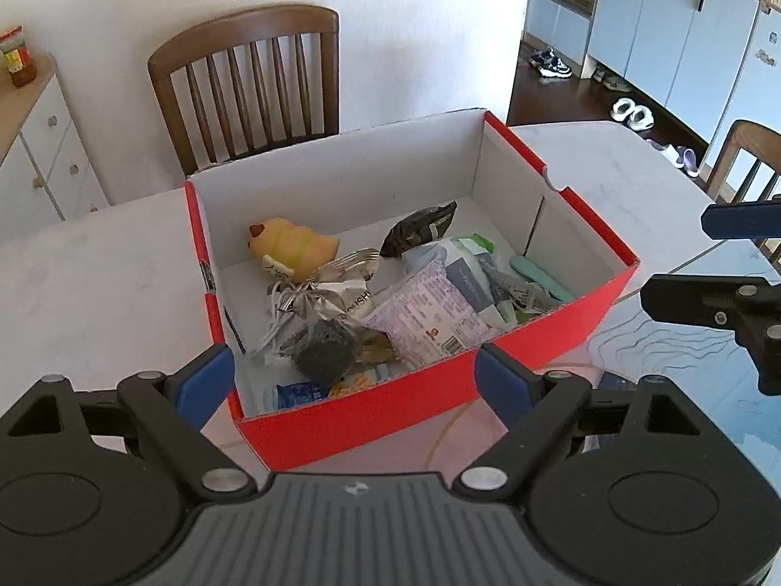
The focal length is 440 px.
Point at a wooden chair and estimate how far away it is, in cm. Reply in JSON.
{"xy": [244, 28], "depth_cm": 87.3}
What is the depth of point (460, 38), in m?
1.13
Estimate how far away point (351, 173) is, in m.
0.38
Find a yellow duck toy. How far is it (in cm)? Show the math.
Pixel: (295, 244)
Opposite edges: (250, 233), (324, 264)
Apparent size = sqrt((324 - 250)**2 + (264 - 233)**2) = 80 px
True size ~ 6.8 cm
Distance from the camera = focal length * true size / apparent size = 440 * 6.8 / 80 = 37.4 cm
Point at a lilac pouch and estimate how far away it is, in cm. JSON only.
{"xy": [431, 312], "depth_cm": 28.1}
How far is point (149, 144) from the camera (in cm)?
104.9
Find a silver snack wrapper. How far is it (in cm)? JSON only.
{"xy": [336, 291], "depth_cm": 32.1}
